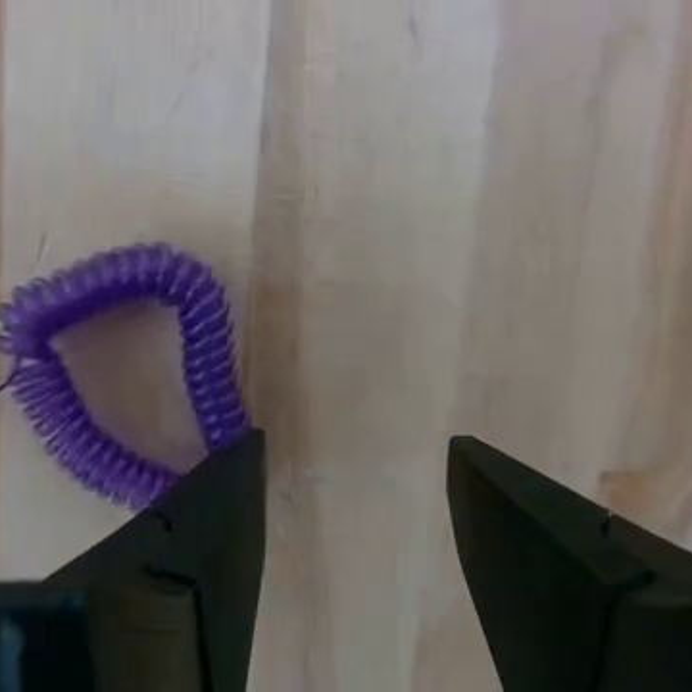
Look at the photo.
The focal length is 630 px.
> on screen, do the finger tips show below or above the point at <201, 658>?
above
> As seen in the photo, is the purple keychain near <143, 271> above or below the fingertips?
above
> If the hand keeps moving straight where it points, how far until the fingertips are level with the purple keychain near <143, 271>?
1.3 centimetres
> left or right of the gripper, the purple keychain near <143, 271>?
left
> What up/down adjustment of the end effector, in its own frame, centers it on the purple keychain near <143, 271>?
3.1 centimetres up
